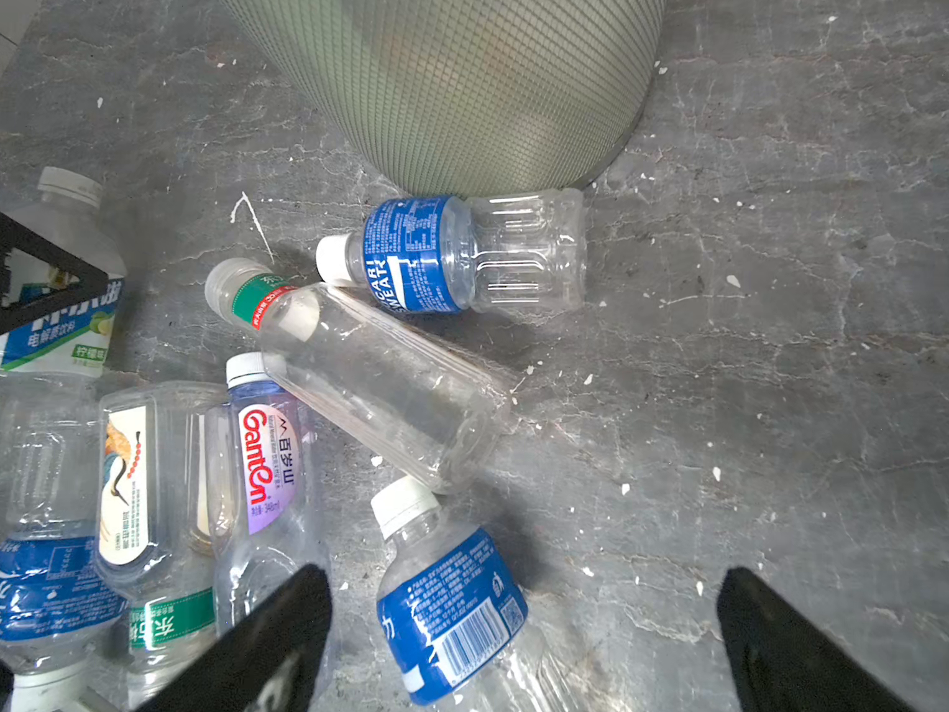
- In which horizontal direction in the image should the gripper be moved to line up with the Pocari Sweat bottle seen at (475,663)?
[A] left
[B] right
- A
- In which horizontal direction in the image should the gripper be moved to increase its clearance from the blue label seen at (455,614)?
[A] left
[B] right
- B
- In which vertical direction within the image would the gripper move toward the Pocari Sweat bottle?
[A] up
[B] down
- B
